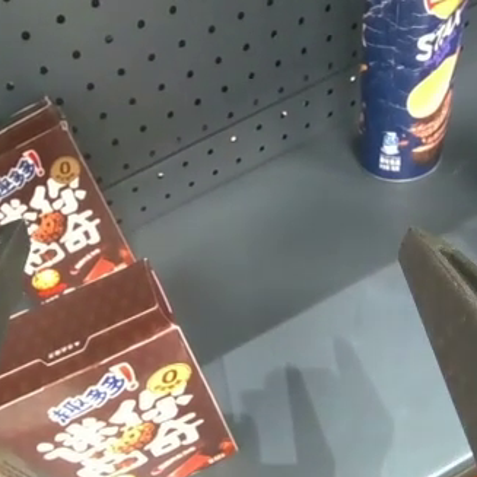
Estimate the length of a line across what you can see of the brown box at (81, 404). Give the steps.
Real span ≈ 8.7 cm
Endpoints: (1, 443), (191, 353)
Span in the image = √((191 - 1)² + (443 - 353)²) = 210 px
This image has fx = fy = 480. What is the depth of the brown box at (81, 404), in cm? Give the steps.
Distance = focal length × real span / span in the image = 480 × 8.7 / 210 = 19.9 cm
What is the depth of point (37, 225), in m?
0.353
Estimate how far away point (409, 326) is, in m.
0.328
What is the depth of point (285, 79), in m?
0.410
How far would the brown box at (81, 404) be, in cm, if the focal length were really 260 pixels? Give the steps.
Distance = focal length × real span / span in the image = 260 × 8.7 / 210 = 10.8 cm
